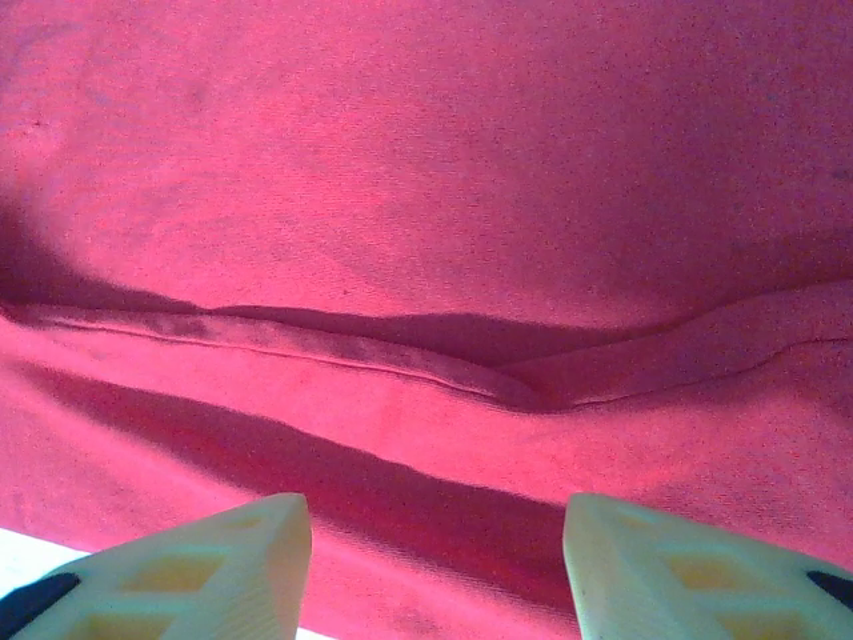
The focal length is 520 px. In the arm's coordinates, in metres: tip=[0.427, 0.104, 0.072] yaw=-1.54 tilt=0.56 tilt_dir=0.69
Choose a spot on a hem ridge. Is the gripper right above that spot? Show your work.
Hem ridge: at (400, 360)
Where the gripper would land: (510, 442)
Offset right in the picture ≈ -0.033 m
Offset up in the picture ≈ 0.023 m
Picture right, in the arm's axes = (cos(yaw), sin(yaw)) = (cos(-1.54), sin(-1.54)) = (0.031, -1.000)
Picture up, in the arm's axes = (-sin(yaw), cos(yaw)) = (1.000, 0.031)
Move = offset right * picture right + offset up * picture up = -0.033 * (0.031, -1.000) + 0.023 * (1.000, 0.031) = (0.022, 0.034) m
Goal = tip + move = (0.427, 0.104) + (0.022, 0.034) = (0.449, 0.138) m
Distance to move = sqrt(0.022^2 + 0.034^2) = 0.040 m
Lined up (within 0.02 m)? 0.040 >= 0.02, so no
